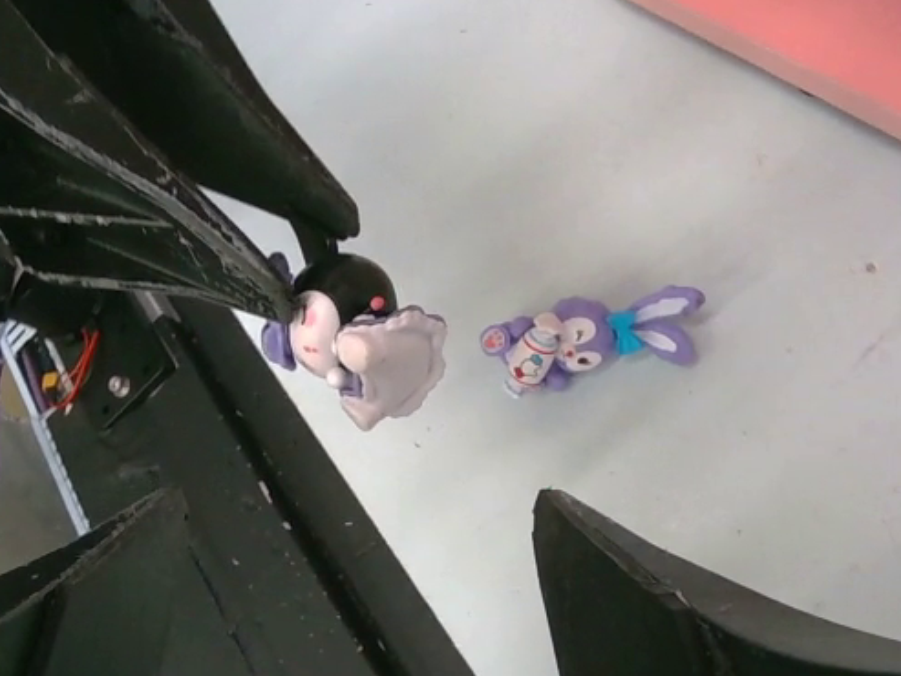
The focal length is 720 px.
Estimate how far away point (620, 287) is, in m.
0.348
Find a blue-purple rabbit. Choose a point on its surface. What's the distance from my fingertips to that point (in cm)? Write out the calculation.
Where the fingertips would meet: at (358, 499), depth ≈ 14.9 cm
Blue-purple rabbit: at (558, 344), depth ≈ 32.6 cm
Ahead = object depth - fingertip depth = 32.6 - 14.9 = 17.7 cm
Right of the fingertips ≈ 9.0 cm
Down from the fingertips ≈ -5.0 cm
Distance = √(ahead² + right² + down²) = √(17.7² + 9.0² + (-5.0)²) = 20.5 cm
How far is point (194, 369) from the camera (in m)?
0.452
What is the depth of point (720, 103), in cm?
34.5
